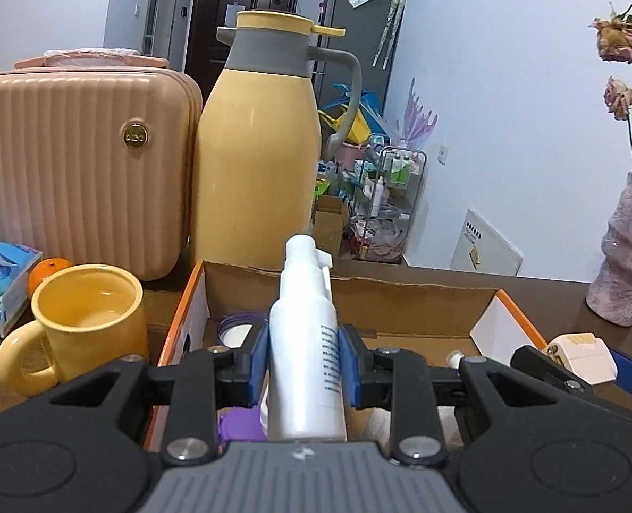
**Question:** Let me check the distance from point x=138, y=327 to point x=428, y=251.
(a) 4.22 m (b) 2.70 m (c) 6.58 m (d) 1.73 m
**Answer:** d

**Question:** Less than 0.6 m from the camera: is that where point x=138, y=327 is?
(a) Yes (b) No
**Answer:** a

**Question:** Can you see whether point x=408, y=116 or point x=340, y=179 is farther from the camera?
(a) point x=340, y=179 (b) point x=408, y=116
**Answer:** a

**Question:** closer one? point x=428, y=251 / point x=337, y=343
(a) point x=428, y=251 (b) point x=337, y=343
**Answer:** b

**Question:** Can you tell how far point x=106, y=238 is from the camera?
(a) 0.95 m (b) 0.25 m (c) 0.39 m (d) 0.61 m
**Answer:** c

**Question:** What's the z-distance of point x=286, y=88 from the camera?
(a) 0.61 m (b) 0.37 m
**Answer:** b

